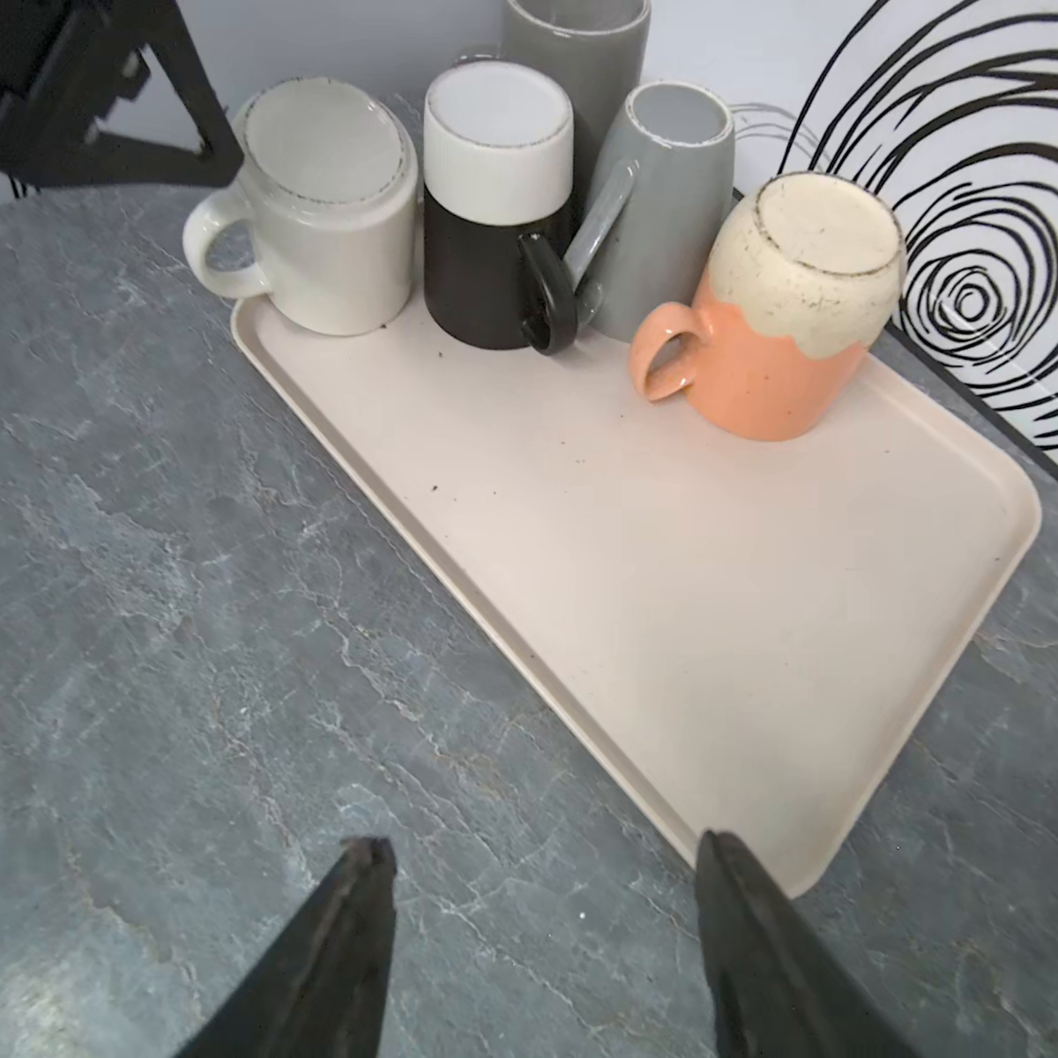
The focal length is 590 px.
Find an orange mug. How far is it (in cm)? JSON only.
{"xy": [781, 310], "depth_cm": 26.1}
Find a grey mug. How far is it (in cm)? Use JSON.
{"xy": [671, 184], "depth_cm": 28.0}
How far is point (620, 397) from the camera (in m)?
0.33
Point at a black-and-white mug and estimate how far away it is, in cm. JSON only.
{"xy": [498, 211], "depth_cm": 27.8}
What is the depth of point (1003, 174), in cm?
33.7
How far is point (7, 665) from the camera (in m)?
0.24
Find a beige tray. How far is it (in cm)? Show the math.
Position in the image: (727, 597)
Opposite edges: (389, 325), (923, 712)
Apparent span = √((923 − 389)² + (712 − 325)²) = 659 px
True span ≈ 32.5 cm
Depth = focal length × true span ÷ apparent span = 590 × 32.5 ÷ 659 = 29.1 cm
